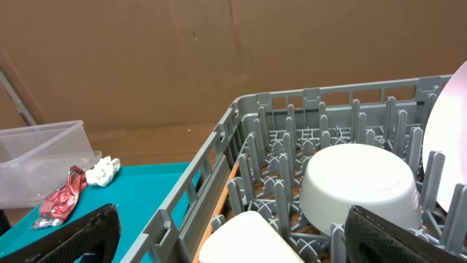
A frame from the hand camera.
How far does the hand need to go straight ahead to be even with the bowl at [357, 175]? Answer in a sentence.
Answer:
Looking down the gripper's axis, the fingertips are behind the bowl at [357, 175] by 5 inches.
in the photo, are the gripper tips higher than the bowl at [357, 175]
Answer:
No.
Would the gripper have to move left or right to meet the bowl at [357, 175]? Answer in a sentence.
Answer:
Measured against the claw, the bowl at [357, 175] lies right.
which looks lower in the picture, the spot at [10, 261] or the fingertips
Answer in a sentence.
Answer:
In the picture, the spot at [10, 261] appears lower than the fingertips.
